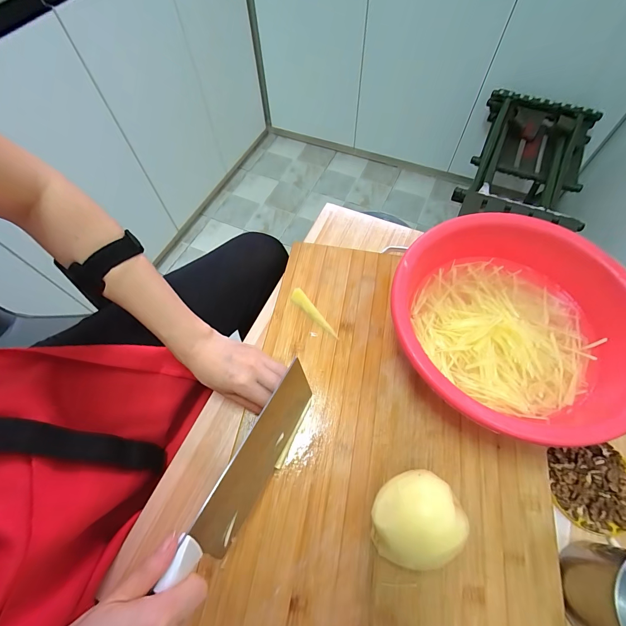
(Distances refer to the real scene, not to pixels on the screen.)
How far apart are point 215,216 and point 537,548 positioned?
127.8 cm

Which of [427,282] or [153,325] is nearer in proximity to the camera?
[153,325]

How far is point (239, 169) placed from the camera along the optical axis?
144.3 centimetres

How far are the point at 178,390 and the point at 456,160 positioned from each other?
1.379 metres

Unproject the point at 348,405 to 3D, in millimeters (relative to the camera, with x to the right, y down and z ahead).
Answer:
(42, 111, 387)

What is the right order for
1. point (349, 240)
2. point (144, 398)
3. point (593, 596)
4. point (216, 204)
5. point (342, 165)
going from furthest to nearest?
point (342, 165) > point (216, 204) > point (349, 240) > point (144, 398) > point (593, 596)

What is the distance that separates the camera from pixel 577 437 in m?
0.285

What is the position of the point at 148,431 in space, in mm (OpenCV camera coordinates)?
(-204, 147, 402)

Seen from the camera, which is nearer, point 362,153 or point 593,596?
point 593,596

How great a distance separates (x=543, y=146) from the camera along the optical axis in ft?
3.251

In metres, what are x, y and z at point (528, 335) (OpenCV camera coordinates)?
(0.258, 0.027, 0.388)

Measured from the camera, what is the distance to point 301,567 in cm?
31.9

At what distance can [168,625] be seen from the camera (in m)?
0.208

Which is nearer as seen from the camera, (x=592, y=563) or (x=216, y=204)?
(x=592, y=563)

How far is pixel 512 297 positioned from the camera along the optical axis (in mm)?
419

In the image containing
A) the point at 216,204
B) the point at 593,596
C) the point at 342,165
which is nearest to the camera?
the point at 593,596

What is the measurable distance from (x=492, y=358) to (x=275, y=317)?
273 millimetres

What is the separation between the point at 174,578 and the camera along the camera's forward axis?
0.770 feet

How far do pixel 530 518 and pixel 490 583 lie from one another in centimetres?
7.7

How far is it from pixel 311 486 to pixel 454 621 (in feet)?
0.563

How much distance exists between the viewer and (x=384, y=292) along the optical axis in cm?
45.9

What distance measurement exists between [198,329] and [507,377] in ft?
1.164

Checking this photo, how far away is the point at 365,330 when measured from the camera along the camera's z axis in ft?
1.409
